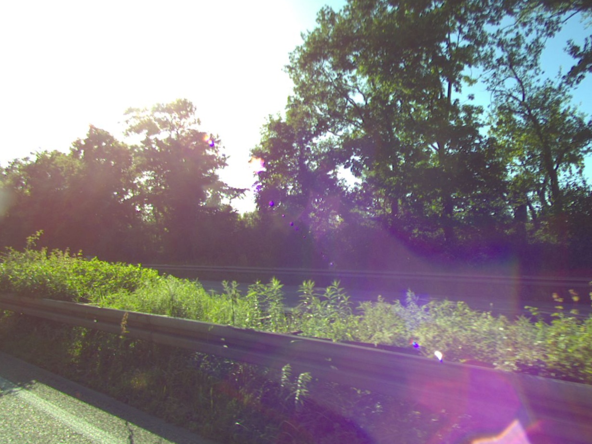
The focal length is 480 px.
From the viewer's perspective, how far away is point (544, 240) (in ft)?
64.4

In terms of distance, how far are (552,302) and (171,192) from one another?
26.0m

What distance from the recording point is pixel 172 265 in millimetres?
34691

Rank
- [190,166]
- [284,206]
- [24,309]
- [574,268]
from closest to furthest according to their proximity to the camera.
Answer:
[24,309] → [574,268] → [284,206] → [190,166]

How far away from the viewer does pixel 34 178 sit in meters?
55.4

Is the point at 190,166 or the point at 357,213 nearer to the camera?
the point at 357,213

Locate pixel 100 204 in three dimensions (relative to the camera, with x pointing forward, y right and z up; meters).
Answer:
(41.34, -16.55, 1.44)

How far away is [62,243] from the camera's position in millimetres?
46654

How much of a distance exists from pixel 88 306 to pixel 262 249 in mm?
20575

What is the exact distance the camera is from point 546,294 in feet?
49.4

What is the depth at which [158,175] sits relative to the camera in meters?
33.9

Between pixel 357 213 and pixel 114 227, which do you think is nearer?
pixel 357 213

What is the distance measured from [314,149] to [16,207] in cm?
4034

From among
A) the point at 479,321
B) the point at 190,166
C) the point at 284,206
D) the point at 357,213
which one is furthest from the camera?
the point at 190,166

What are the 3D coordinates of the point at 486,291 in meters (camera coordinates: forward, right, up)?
(16.42, 6.59, -2.35)

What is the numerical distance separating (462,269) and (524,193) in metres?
4.56

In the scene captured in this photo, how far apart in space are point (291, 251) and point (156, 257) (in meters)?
15.2

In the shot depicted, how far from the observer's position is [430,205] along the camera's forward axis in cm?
2594

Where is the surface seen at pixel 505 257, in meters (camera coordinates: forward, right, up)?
(19.61, 8.69, -1.43)

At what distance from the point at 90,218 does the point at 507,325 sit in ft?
121

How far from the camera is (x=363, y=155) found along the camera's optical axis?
19.8m

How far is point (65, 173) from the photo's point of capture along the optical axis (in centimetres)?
4705

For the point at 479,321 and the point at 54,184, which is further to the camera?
the point at 54,184
